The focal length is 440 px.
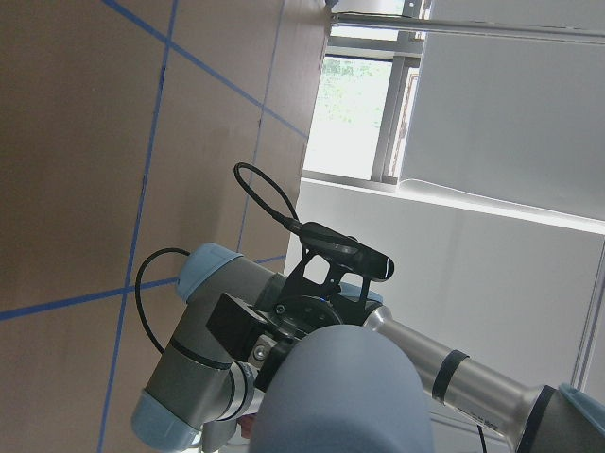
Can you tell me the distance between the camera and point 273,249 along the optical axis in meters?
1.34

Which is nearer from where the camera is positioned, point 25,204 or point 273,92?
point 25,204

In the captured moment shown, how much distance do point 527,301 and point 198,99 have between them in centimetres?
209.0

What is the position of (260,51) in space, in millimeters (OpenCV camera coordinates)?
(-95, -399, 987)

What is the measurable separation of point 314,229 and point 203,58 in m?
0.53

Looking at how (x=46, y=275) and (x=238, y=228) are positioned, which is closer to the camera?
(x=46, y=275)

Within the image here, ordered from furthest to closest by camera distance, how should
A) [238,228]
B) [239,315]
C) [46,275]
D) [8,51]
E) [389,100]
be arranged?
1. [389,100]
2. [238,228]
3. [46,275]
4. [8,51]
5. [239,315]

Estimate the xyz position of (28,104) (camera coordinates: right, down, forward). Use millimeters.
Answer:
(-301, -137, 481)

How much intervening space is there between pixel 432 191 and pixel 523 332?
875 mm

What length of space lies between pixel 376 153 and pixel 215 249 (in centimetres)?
234.9

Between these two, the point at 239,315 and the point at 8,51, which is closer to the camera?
the point at 239,315

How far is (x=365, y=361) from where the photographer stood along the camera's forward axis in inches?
7.86

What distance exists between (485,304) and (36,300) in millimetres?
2234

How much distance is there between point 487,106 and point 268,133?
1.63 meters

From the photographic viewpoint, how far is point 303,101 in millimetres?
1326

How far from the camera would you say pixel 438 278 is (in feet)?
7.89

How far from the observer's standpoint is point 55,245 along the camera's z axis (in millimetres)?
556

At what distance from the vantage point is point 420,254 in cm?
243.4

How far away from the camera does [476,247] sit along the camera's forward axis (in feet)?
7.68

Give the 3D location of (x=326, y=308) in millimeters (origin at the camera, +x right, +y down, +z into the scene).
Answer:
(19, 64, 352)

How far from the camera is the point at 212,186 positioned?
90.5 centimetres

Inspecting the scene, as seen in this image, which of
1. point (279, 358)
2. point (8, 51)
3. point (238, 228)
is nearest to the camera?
point (279, 358)

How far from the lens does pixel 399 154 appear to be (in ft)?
8.93
